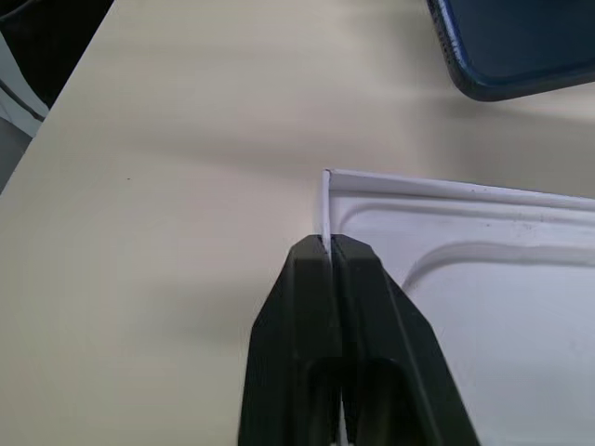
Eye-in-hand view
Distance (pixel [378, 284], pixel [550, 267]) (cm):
7.8
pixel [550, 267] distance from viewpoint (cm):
11.3
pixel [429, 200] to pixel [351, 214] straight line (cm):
2.7
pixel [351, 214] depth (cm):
11.1
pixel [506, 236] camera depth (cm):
11.5
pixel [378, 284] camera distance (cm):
6.9
